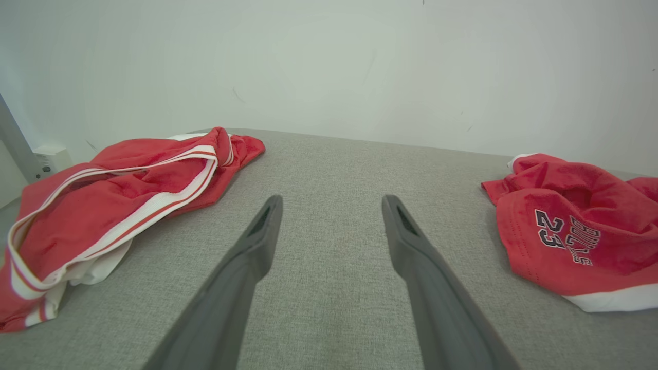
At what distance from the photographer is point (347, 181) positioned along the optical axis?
0.295 m

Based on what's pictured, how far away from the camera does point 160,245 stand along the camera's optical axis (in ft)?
0.675

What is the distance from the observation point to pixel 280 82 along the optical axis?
0.553 meters

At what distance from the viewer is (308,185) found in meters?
0.283

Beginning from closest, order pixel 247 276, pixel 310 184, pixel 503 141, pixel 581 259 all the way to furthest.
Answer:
pixel 247 276
pixel 581 259
pixel 310 184
pixel 503 141

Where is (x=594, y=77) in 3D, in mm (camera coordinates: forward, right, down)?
(502, 564, -213)

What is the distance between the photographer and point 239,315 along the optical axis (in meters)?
0.068

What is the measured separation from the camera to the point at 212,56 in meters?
0.535

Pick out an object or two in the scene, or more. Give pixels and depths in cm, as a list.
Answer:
- striped garment (113, 196): 19.6 cm

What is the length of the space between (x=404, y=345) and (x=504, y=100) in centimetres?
58.0

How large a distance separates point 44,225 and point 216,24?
1.584 feet

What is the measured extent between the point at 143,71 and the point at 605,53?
3.237 ft

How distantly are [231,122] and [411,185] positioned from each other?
0.471 metres

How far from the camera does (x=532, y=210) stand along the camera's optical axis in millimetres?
221

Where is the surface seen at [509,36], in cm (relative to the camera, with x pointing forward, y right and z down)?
(48.1, 35.7, -27.9)

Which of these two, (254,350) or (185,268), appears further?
(185,268)

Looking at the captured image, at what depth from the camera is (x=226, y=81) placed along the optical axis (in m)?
0.558

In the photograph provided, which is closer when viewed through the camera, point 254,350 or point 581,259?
point 254,350
